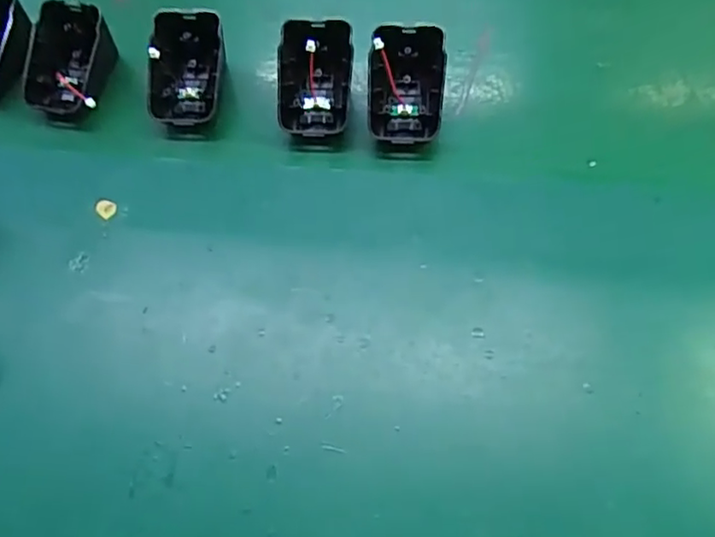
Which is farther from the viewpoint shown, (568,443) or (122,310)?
(122,310)

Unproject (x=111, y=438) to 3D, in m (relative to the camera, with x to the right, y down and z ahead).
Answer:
(-0.118, 0.082, 0.294)

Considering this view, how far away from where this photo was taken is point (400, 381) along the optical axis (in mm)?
300

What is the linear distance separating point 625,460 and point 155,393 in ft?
0.742

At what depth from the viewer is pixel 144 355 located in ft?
1.028

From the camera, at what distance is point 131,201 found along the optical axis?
0.358 meters

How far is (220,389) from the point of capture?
0.991ft

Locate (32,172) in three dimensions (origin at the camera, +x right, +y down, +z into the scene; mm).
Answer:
(-200, -59, 375)

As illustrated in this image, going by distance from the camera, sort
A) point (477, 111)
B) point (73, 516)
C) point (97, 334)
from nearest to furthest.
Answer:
point (73, 516) < point (97, 334) < point (477, 111)

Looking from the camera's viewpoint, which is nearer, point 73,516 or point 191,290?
point 73,516

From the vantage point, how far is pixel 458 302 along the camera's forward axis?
0.314 meters

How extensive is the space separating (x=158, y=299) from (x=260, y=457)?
10.2cm

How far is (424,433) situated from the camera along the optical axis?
288mm

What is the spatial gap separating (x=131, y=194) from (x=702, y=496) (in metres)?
0.333

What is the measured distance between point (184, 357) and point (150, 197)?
105 mm

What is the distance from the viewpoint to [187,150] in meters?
0.386

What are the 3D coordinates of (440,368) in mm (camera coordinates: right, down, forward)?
(41, 49, 301)

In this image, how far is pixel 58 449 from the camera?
0.293m

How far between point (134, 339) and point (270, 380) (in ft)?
0.249

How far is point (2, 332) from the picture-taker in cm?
32.3

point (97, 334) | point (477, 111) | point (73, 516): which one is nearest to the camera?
point (73, 516)

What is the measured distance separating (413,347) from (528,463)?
0.247 feet
